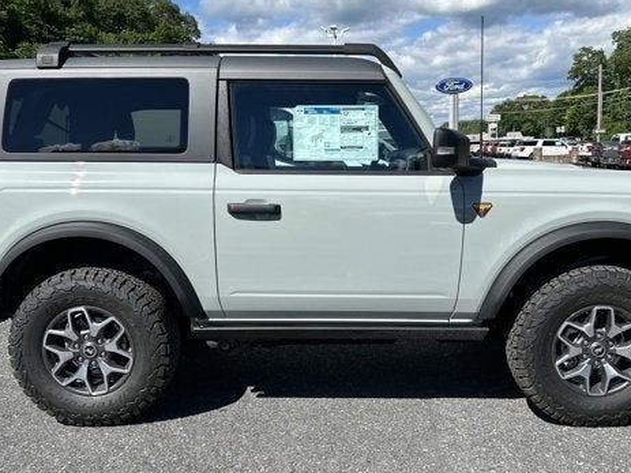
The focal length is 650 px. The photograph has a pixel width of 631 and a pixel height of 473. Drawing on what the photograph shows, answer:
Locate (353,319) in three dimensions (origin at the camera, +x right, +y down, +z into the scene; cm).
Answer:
(21, 45, 346)

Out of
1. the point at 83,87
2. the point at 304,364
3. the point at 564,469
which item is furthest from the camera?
the point at 304,364

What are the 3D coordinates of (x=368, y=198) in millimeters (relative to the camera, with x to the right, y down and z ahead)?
(273, -195, 3313)

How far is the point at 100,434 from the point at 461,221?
7.27 ft

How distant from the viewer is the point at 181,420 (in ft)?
11.7

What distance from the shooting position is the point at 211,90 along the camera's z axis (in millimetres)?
3433

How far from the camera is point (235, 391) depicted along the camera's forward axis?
400cm

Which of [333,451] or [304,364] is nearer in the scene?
[333,451]

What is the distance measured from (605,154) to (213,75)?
26738 mm

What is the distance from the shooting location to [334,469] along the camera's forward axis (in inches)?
118

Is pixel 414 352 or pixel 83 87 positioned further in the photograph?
pixel 414 352

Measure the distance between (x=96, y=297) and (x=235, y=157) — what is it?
104cm

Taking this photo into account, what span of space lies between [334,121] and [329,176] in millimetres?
303

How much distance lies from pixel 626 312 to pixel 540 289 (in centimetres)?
45

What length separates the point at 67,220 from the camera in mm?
3398

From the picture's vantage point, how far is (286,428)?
345 centimetres

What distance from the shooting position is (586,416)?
3.35m

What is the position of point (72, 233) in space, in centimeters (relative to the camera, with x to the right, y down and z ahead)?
(-126, -1, 338)

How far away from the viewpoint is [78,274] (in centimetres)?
345

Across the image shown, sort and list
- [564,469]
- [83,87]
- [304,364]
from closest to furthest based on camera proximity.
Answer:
[564,469]
[83,87]
[304,364]

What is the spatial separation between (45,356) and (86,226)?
2.46 feet

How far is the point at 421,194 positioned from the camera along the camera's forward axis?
3.32m
